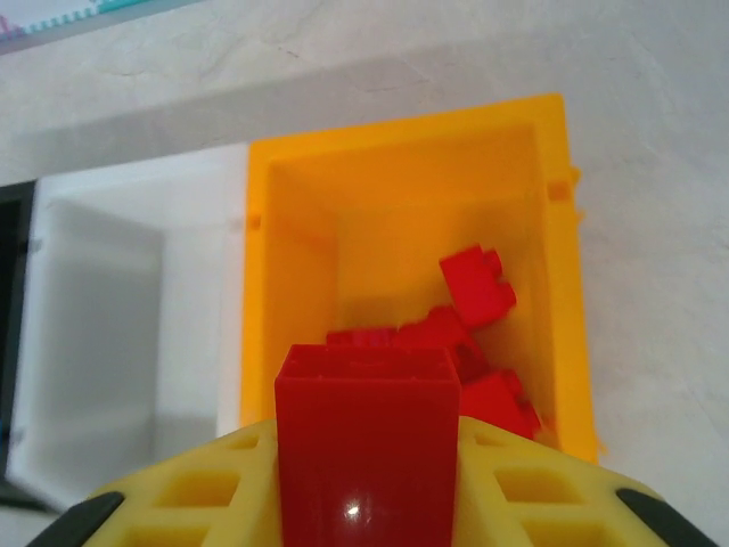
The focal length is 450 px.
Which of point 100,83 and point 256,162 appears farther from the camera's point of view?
point 100,83

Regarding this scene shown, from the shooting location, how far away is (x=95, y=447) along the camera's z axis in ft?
0.751

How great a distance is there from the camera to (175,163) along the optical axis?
197 millimetres

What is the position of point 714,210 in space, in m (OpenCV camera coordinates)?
(0.158, -0.029, 0.197)

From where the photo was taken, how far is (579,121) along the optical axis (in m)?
0.220

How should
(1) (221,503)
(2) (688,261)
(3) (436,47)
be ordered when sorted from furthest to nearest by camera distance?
(3) (436,47) → (2) (688,261) → (1) (221,503)

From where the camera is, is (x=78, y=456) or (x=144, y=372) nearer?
(x=78, y=456)

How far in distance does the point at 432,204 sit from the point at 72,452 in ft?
0.715

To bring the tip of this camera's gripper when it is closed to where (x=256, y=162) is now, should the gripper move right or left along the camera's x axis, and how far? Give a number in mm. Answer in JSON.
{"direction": "left", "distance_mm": 43}

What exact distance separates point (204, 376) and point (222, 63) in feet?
0.671

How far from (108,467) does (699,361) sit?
0.290 m

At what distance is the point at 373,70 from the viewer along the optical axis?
26.1cm

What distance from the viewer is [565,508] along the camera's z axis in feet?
0.190

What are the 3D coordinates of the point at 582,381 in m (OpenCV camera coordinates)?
(0.069, 0.033, 0.136)

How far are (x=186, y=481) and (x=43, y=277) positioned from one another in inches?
7.57

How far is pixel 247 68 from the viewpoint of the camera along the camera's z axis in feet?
0.952

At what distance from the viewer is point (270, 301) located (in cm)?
17.6

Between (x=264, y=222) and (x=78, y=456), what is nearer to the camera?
(x=264, y=222)

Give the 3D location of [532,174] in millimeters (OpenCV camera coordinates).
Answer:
(67, -39, 173)

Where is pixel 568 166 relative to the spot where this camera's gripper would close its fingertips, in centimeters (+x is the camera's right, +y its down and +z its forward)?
(6.9, -7.1, 5.6)

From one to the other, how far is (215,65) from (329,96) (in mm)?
91

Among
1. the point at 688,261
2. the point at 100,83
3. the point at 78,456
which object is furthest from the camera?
the point at 100,83

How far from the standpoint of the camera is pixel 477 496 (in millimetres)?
61

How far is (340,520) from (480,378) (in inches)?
4.89

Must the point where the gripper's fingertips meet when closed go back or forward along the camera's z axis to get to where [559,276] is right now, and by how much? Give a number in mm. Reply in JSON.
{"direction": "forward", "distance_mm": 51}

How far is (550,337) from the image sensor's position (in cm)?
14.5

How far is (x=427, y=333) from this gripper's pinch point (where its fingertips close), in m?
0.109
